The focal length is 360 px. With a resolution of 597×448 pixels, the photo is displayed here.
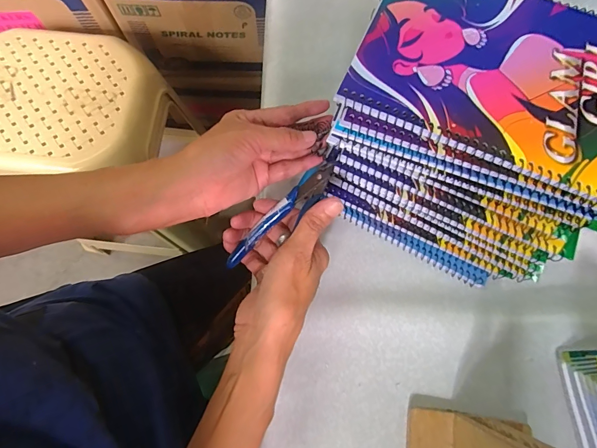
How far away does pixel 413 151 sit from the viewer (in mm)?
267

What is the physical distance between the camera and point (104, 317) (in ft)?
1.32

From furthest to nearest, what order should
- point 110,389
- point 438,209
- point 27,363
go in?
point 110,389
point 438,209
point 27,363

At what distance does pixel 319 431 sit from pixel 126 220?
0.23 m

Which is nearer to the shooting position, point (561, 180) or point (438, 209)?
point (561, 180)

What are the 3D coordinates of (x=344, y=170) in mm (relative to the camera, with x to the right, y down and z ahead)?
(39, -47, 315)

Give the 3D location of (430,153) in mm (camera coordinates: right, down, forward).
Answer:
(93, -51, 262)

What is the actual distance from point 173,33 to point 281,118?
54.0 centimetres

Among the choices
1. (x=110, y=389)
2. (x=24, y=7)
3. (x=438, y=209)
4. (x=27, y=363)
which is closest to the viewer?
(x=27, y=363)

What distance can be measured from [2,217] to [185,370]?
29.9 cm

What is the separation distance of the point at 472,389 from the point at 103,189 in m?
0.35

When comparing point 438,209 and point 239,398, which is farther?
point 438,209

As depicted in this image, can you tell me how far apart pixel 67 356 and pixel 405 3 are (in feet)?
1.34

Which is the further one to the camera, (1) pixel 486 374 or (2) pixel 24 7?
(2) pixel 24 7

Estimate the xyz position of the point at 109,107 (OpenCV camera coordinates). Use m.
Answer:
(-0.317, -0.195, 0.580)

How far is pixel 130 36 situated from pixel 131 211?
63.3cm

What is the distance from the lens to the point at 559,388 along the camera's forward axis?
1.074 feet

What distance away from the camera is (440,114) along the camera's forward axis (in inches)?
9.97

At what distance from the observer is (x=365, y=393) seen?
1.060ft

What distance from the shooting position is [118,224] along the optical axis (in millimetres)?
268

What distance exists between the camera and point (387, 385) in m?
0.33

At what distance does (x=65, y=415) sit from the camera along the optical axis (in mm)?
247

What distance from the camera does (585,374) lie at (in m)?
0.31
